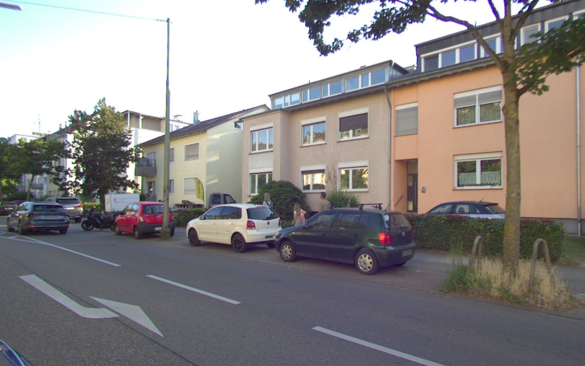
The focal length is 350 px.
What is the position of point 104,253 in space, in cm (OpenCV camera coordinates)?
(-550, 200, 1048)

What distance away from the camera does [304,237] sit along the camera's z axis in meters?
8.71

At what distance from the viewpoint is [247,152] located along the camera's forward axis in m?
26.7

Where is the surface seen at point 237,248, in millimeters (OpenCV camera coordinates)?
(-1673, 1947, 10837)

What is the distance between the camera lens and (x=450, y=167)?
678 inches

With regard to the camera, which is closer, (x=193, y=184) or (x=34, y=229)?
(x=34, y=229)

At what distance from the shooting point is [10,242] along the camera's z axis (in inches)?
518

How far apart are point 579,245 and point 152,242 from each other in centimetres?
1475

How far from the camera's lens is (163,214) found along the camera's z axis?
15141mm

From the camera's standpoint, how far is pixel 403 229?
7571mm

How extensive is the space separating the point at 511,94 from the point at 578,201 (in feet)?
36.3

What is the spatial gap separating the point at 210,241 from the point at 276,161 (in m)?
13.3

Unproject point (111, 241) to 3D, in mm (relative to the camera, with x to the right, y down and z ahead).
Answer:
(-7234, 2265, 14355)

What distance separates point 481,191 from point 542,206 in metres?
2.47

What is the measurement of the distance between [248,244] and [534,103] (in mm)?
13523

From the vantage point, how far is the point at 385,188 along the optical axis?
1977 centimetres

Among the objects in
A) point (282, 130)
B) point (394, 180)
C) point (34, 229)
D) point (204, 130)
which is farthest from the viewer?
point (204, 130)

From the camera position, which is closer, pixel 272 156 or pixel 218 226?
pixel 218 226

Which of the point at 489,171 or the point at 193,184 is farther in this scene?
the point at 193,184

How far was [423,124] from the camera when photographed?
60.1 ft

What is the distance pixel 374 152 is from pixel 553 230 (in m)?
12.4

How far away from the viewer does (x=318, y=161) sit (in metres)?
23.2

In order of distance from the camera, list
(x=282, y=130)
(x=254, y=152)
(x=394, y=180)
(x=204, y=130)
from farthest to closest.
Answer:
(x=204, y=130) > (x=254, y=152) > (x=282, y=130) > (x=394, y=180)
